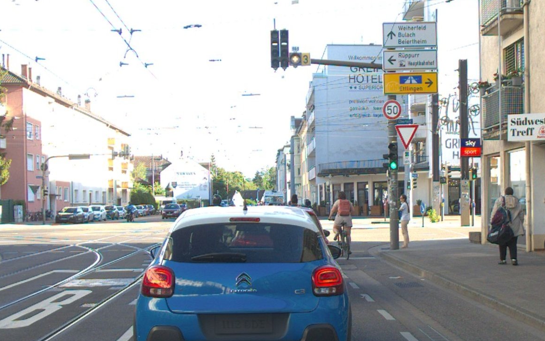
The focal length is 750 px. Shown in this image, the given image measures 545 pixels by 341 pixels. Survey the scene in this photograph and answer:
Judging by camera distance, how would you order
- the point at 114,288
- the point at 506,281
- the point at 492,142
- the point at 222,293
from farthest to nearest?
the point at 492,142 > the point at 114,288 > the point at 506,281 > the point at 222,293

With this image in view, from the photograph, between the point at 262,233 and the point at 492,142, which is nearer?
the point at 262,233

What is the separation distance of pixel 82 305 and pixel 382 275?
274 inches

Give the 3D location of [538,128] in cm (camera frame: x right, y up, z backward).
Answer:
(622, 94, -1731)

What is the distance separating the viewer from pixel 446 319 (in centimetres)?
1000

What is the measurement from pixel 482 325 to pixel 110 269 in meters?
10.5

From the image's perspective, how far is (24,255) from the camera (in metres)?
23.0

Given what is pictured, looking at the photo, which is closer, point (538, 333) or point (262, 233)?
point (262, 233)

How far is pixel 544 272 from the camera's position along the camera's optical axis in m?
13.8

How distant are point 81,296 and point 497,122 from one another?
12.1 metres

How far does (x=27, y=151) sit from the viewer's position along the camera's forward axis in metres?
71.0

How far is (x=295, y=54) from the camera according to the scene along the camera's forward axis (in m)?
23.2

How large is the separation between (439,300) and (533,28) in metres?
9.52

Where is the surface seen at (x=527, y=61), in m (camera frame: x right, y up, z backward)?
(6.43, 2.61, -18.72)

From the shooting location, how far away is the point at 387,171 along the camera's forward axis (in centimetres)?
6536

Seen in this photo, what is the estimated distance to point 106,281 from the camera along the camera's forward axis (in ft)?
49.6

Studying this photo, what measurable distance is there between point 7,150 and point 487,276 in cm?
6325

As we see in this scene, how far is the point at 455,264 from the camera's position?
16.4 metres

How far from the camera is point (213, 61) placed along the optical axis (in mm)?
23452

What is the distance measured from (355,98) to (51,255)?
54.2 metres

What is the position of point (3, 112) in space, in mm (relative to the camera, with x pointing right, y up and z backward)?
(-24068, 4876, -69743)

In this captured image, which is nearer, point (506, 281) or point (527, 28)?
point (506, 281)

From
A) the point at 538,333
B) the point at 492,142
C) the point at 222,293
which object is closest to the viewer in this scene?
the point at 222,293
